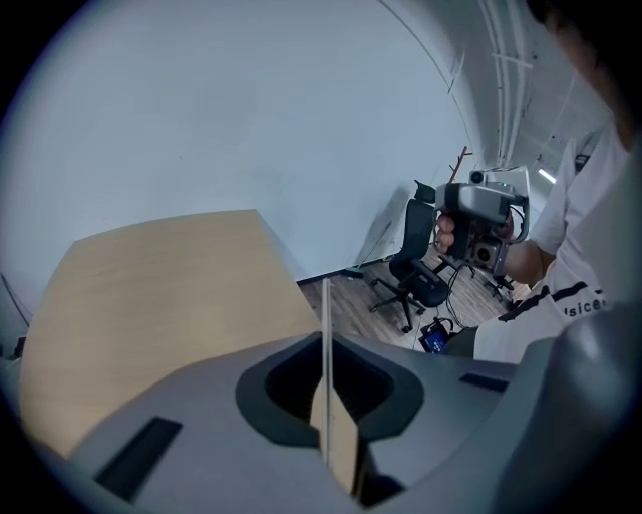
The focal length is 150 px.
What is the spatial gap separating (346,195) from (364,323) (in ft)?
3.373

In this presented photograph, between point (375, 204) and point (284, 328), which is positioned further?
point (375, 204)

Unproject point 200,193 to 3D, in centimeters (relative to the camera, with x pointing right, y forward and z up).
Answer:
(-50.5, 50.7, 27.0)

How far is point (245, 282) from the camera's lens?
0.377 m

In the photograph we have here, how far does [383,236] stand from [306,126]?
4.022 feet

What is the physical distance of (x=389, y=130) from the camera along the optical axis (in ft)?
2.357

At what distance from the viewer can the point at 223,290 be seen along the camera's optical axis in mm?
339

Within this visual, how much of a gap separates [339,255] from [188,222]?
108.5 centimetres

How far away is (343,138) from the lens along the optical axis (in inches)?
25.62

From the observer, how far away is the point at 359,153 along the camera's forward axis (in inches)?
29.73

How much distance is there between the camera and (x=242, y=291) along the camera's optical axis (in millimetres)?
353

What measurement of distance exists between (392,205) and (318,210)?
2.420 ft

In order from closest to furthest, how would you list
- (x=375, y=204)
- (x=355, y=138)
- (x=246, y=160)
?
(x=246, y=160), (x=355, y=138), (x=375, y=204)

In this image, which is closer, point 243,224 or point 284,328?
point 284,328

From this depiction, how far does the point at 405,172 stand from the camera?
102.9 centimetres

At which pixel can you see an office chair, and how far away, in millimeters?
(417, 271), 912 millimeters

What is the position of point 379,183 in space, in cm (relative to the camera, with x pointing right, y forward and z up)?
(42.4, 98.6, 53.7)

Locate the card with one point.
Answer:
(325, 361)

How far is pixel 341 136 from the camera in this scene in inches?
25.15
